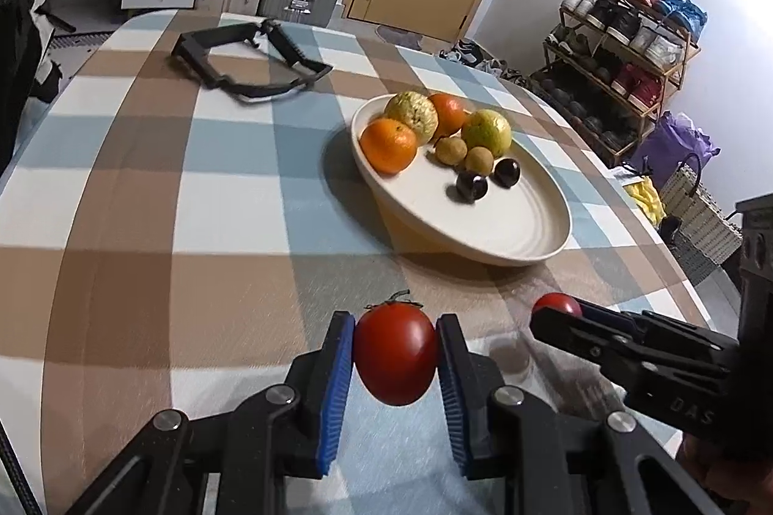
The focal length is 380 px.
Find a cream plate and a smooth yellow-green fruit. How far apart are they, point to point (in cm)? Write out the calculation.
Cream plate: at (515, 227), depth ≈ 30.3 cm
Smooth yellow-green fruit: at (488, 130), depth ≈ 32.5 cm
Gap in the image plane ≈ 8.8 cm
Depth gap = 32.5 - 30.3 = 2.2 cm
Total distance = sqrt(gap in the image plane^2 + depth gap^2) = sqrt(8.8^2 + 2.2^2) = 9.1 cm
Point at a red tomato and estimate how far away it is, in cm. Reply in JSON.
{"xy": [392, 334], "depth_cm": 11.3}
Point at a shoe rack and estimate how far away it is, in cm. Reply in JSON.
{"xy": [671, 77], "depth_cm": 123.4}
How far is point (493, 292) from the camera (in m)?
0.24
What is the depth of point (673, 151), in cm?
114.2
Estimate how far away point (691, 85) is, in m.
1.26
